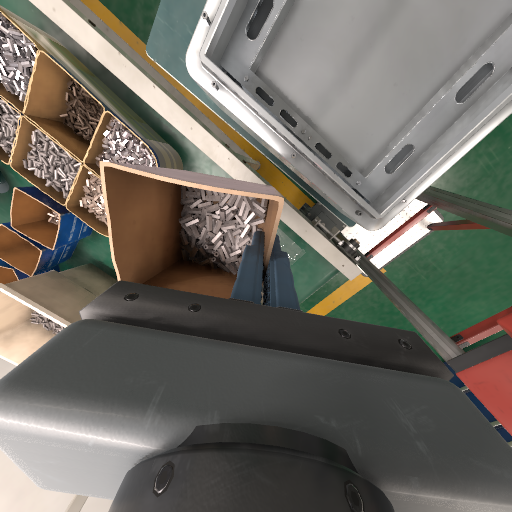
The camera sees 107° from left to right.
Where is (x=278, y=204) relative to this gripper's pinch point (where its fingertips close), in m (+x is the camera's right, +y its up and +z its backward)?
(0.005, 0.018, 0.085)

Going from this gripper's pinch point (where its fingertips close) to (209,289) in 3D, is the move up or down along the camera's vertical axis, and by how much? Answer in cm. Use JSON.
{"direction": "down", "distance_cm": 5.5}

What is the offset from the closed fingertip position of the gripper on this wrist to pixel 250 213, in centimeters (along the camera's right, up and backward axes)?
(-1.7, 4.0, -3.5)

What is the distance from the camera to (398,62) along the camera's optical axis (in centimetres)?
35.3

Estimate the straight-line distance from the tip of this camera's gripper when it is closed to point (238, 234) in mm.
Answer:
57

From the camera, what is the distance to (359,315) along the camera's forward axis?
163.7 centimetres

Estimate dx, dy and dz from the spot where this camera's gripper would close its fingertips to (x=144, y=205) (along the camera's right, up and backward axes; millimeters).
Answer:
(-118, 34, 26)

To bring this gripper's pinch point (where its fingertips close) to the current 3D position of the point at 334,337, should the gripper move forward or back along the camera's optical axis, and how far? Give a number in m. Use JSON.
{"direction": "back", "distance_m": 0.137}

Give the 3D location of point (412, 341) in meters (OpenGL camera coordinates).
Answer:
(0.063, -0.034, -0.075)

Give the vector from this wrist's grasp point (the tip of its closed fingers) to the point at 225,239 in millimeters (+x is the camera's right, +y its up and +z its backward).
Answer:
(-52, 7, -50)

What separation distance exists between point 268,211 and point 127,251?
0.491 feet

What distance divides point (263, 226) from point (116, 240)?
16.0cm

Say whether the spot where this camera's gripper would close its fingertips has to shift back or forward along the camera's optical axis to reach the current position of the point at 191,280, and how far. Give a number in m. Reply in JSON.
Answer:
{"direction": "forward", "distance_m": 0.026}

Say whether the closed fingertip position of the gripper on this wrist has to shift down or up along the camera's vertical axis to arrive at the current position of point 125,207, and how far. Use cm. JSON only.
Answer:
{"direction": "up", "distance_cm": 2.6}

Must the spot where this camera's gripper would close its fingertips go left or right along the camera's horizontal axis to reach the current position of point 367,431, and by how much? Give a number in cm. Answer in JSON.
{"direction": "right", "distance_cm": 1.7}

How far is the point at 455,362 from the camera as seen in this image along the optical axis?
19.19 inches

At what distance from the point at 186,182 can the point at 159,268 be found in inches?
5.64

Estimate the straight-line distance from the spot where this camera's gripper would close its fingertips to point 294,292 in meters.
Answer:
0.105

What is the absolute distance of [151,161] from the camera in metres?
0.412

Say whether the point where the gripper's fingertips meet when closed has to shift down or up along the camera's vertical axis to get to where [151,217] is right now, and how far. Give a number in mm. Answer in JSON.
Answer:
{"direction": "up", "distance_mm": 25}
